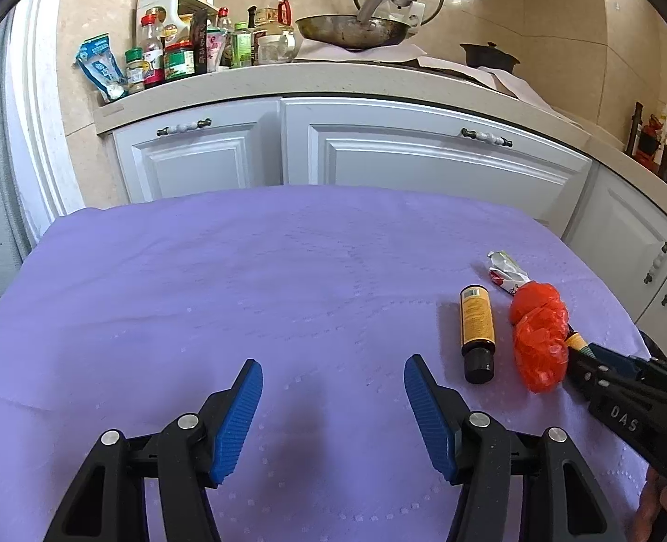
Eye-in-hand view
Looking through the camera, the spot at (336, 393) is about 5.8in away.
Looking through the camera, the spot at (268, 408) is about 5.4in away.
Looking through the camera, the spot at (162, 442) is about 2.3in away.
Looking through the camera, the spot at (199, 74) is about 18.2in away.
